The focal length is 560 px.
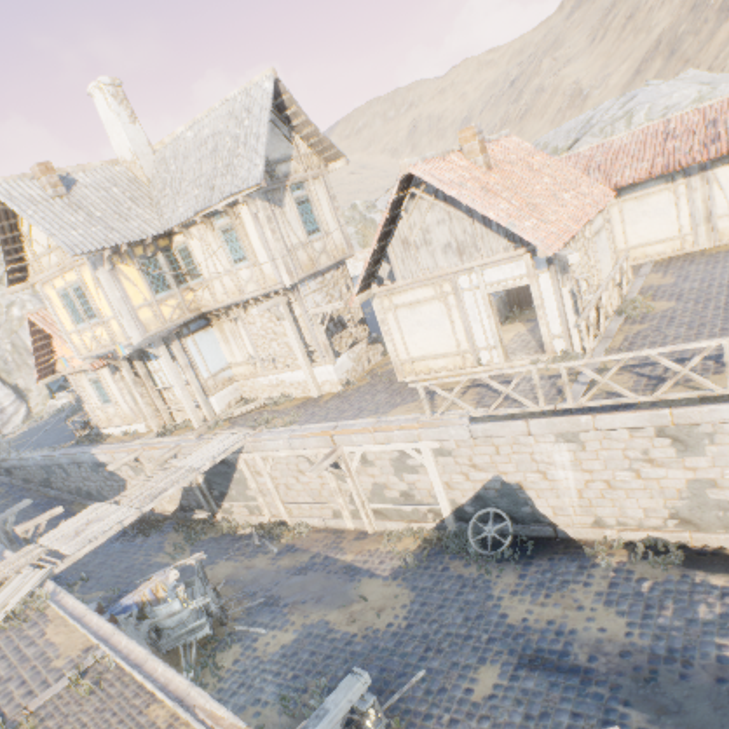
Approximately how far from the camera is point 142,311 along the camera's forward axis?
19.4m

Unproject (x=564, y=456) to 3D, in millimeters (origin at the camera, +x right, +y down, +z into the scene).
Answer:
(4490, 2102, 12375)

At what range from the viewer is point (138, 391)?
22.3 meters

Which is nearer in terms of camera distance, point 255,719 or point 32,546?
point 255,719

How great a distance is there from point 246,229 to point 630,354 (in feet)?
41.1

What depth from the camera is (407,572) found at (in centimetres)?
1393

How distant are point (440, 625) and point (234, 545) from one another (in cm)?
931

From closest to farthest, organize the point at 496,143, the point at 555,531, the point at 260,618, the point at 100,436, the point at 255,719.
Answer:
the point at 255,719 → the point at 555,531 → the point at 260,618 → the point at 496,143 → the point at 100,436

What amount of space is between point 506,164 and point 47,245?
588 inches

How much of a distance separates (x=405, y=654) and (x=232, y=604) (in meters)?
6.13

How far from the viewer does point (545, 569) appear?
1234 centimetres

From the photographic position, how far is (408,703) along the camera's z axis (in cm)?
999

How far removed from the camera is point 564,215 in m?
15.8

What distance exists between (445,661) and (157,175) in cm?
1913

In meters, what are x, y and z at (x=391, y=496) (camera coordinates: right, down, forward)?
(0.78, 3.83, 15.68)

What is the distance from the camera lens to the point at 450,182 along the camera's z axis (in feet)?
48.1

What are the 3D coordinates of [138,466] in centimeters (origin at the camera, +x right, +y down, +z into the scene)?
(-885, 407, 2150)

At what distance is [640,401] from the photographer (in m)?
11.4

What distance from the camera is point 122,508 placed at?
15.4 m

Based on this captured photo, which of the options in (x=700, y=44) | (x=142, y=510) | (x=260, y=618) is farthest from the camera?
(x=700, y=44)

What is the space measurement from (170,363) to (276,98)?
31.3ft

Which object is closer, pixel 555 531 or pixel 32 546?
pixel 555 531

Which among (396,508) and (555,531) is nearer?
(555,531)
